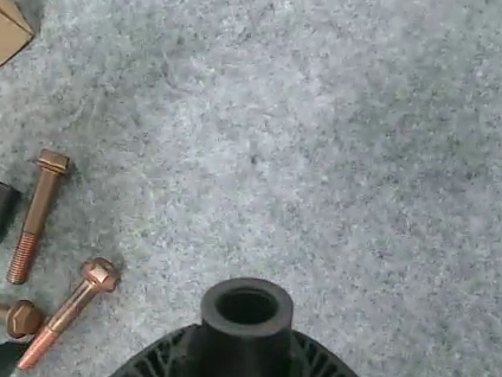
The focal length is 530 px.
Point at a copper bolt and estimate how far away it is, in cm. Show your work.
Location: (55, 164)
Edges: (21, 283), (55, 154)
Apparent size = √((55 - 21)² + (283 - 154)²) = 133 px
True size ≈ 7.3 cm
Depth = focal length · true size / apparent size = 530 · 7.3 / 133 = 29.1 cm
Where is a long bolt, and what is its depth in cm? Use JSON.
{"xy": [20, 318], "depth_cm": 27.8}
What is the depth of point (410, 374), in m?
0.257
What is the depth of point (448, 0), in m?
0.268
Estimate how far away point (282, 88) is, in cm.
27.9
